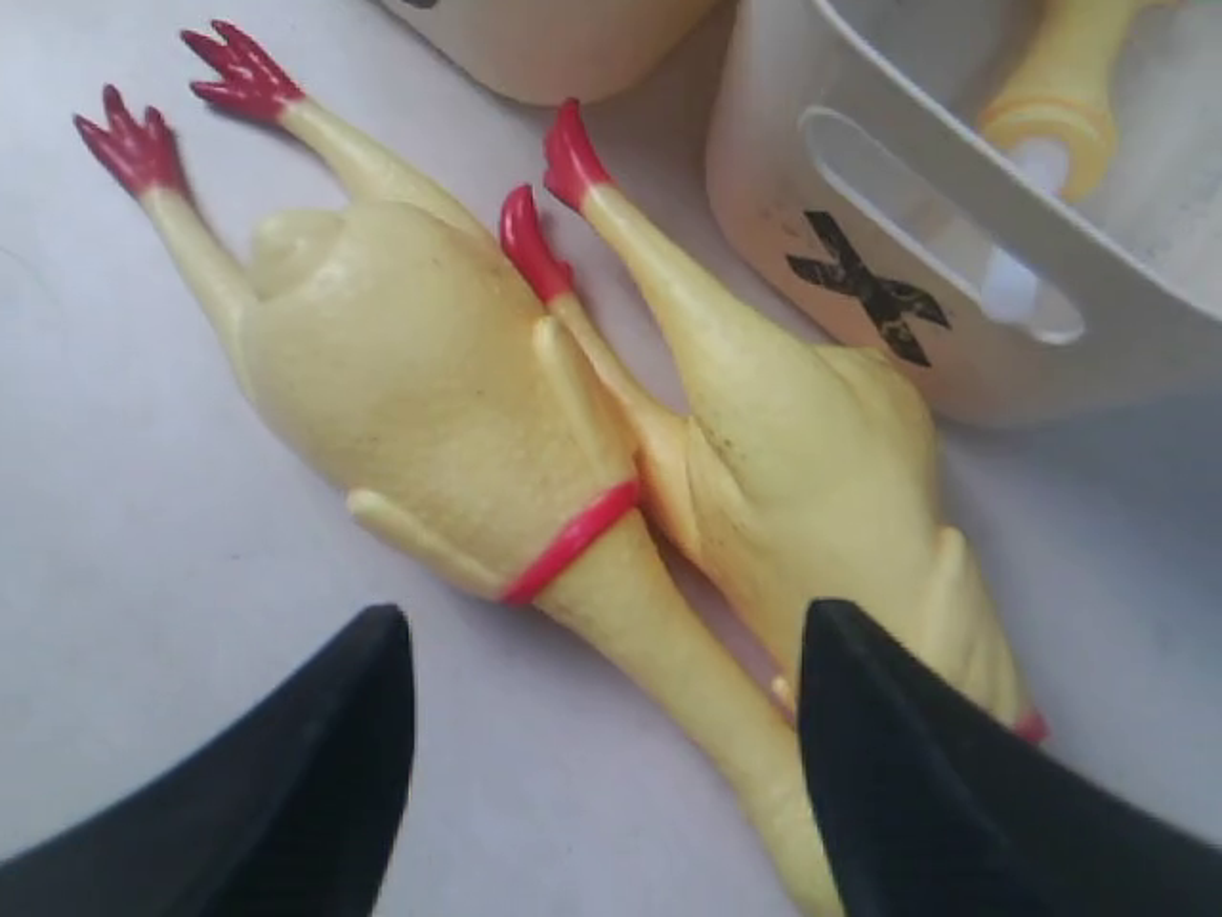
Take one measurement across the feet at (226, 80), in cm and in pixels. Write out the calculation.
Actual span: about 2.7 cm
Edges: (208, 99), (261, 47)
Span in the image = sqrt((261 - 208)^2 + (99 - 47)^2) = 74 px
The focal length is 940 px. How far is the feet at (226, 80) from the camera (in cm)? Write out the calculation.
Depth = focal length * actual span / span in the image = 940 * 2.7 / 74 = 34.3 cm
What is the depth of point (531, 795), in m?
0.294
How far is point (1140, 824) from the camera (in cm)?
6.9
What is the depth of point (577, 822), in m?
0.293
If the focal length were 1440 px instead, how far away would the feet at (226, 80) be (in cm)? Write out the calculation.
Depth = focal length * actual span / span in the image = 1440 * 2.7 / 74 = 52.5 cm
